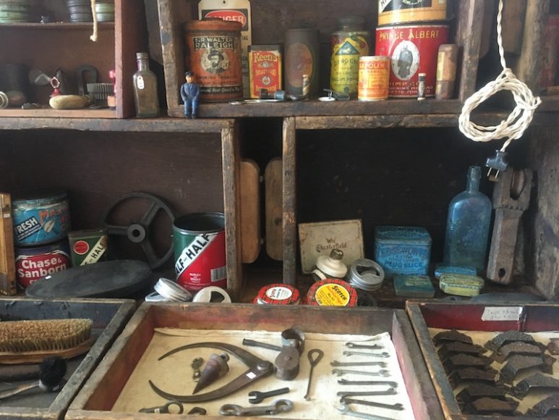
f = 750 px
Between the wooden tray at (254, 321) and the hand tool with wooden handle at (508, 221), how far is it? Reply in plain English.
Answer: A straight line from the hand tool with wooden handle at (508, 221) to the wooden tray at (254, 321) would be 0.563 m long.
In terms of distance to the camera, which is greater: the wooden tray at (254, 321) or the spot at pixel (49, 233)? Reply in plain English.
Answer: Between the spot at pixel (49, 233) and the wooden tray at (254, 321), the one that lies farther from the camera is the spot at pixel (49, 233).
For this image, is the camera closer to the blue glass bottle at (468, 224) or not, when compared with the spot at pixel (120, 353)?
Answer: No.
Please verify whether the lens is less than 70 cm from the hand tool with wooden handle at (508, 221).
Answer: No.
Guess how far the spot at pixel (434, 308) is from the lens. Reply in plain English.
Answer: In camera coordinates, the spot at pixel (434, 308) has a depth of 1.372 m.
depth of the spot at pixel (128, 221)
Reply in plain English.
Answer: Seen from the camera, the spot at pixel (128, 221) lies at a depth of 1.753 m.
